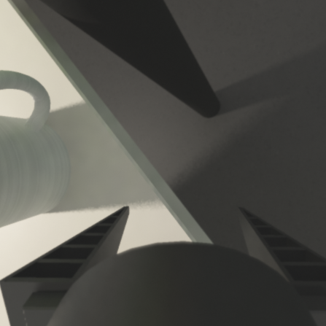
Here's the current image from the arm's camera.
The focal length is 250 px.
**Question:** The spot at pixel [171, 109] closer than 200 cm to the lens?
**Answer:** yes

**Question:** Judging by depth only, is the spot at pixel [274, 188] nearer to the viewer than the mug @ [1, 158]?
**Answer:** no

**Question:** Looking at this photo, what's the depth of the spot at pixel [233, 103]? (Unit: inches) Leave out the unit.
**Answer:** 37.5

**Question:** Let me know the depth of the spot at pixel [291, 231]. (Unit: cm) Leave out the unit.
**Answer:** 91.8

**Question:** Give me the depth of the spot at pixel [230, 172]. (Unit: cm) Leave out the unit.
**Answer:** 97.5

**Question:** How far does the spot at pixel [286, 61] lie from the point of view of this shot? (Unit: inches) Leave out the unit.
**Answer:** 34.9

